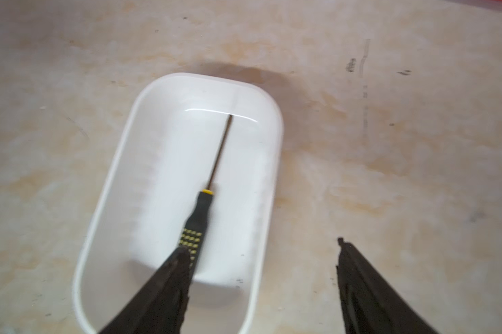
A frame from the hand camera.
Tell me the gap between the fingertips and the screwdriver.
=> 18.9 cm
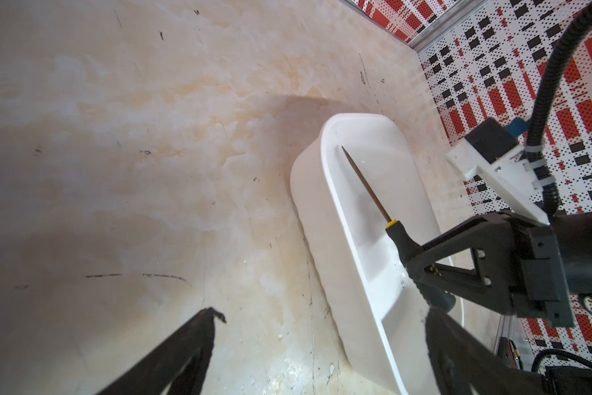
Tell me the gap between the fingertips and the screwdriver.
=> 17.4 cm
